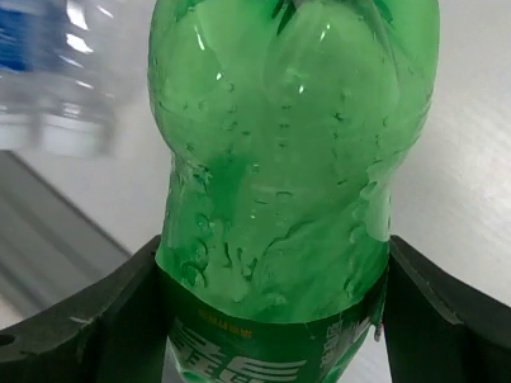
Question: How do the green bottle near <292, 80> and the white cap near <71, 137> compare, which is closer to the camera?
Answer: The green bottle is nearer the lens.

